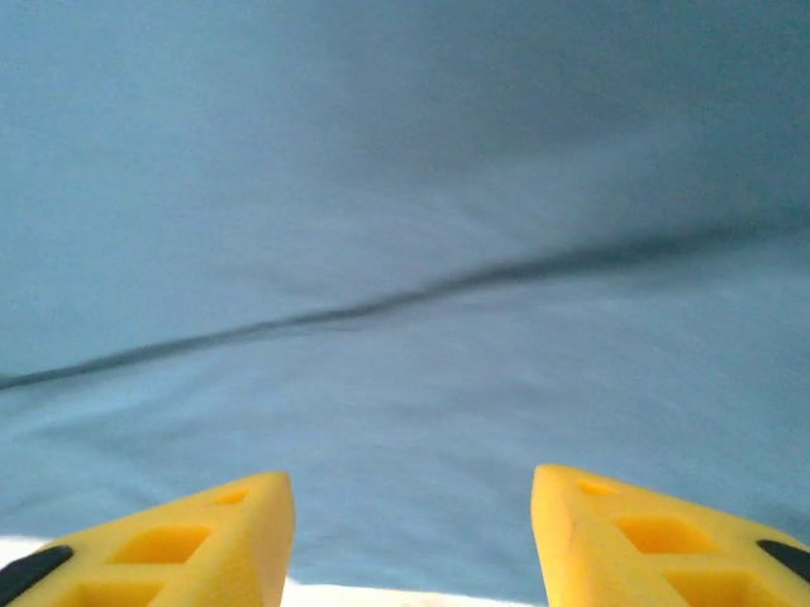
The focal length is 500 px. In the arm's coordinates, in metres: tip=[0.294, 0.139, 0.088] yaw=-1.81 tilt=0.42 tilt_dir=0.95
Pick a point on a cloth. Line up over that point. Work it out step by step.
Cloth: at (380, 191)
Where the gripper would land: (499, 349)
Offset right in the image ≈ -0.040 m
Offset up in the image ≈ 0.050 m
Image right, in the arm's axes = (cos(yaw), sin(yaw)) = (cos(-1.81), sin(-1.81)) = (-0.237, -0.972)
Image up, in the arm's axes = (-sin(yaw), cos(yaw)) = (0.972, -0.237)
Move = offset right × image right + offset up × image up = -0.040 × (-0.237, -0.972) + 0.050 × (0.972, -0.237) = (0.058, 0.027) m
Goal = tip + move = (0.294, 0.139) + (0.058, 0.027) = (0.352, 0.166) m
Length of the move = √(0.058² + 0.027²) = 0.064 m
Lined up to begin with (within 0.02 m)? 0.064 ≥ 0.02, so no
